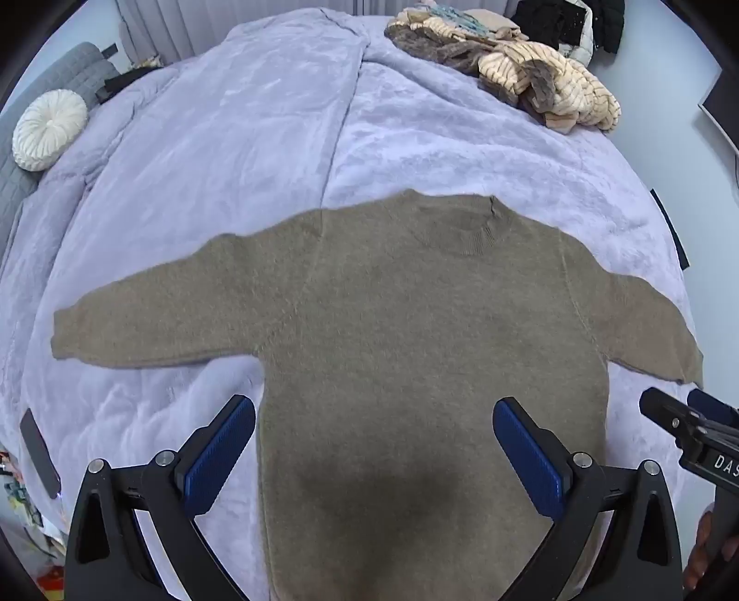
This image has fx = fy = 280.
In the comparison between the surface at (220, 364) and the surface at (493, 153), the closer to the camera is the surface at (220, 364).
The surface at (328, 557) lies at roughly 21.0 cm from the camera.
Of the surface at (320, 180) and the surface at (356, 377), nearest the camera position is the surface at (356, 377).
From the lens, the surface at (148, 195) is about 33.0 cm away.
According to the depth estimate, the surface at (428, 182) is 35.6 cm from the camera.
